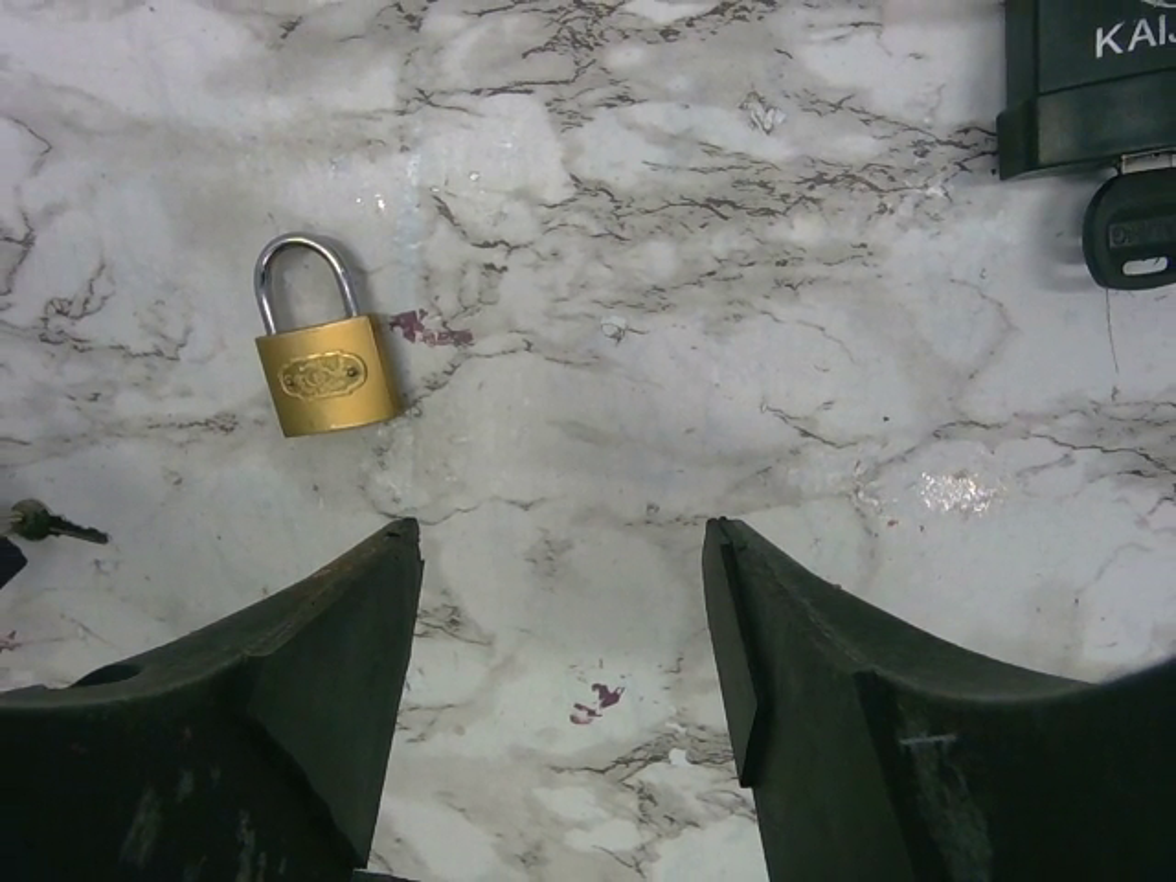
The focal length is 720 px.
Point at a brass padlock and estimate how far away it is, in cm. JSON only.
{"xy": [327, 377], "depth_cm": 20.9}
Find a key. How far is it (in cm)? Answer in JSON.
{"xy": [33, 522], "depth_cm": 24.3}
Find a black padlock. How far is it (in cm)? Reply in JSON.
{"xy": [1092, 63], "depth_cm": 15.8}
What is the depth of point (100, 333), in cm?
22.6
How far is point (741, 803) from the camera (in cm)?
24.7
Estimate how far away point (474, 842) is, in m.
0.263
